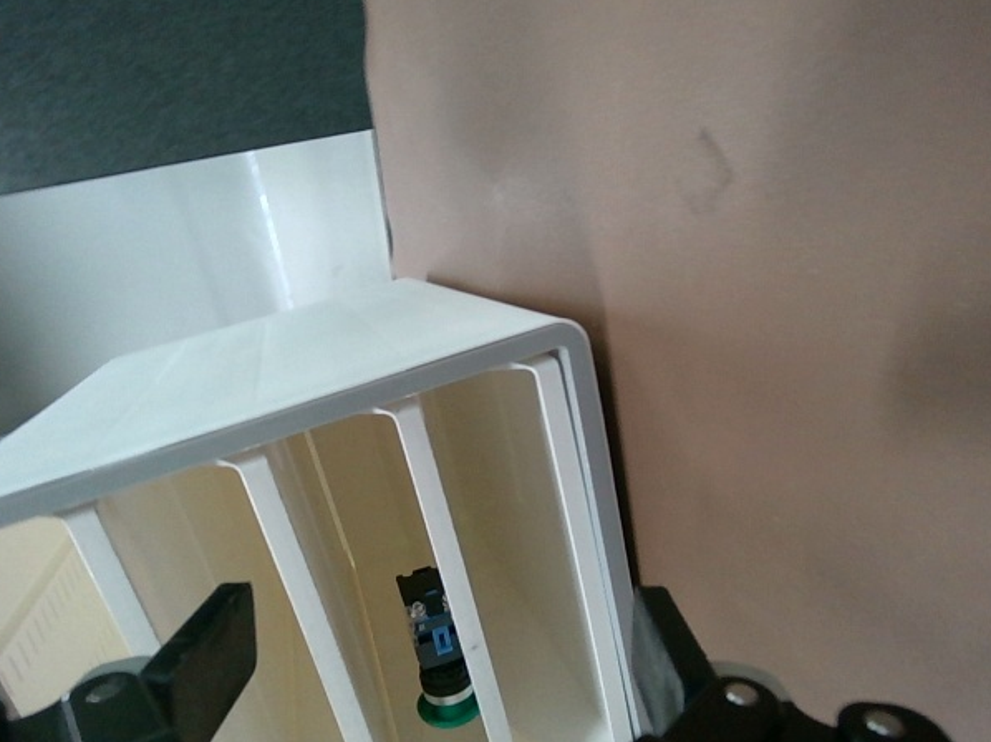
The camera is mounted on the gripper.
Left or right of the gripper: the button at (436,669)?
left
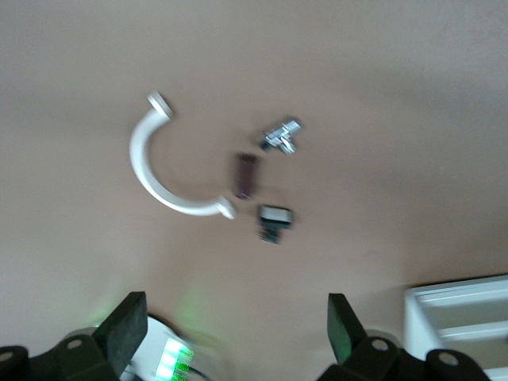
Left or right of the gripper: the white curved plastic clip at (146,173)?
left
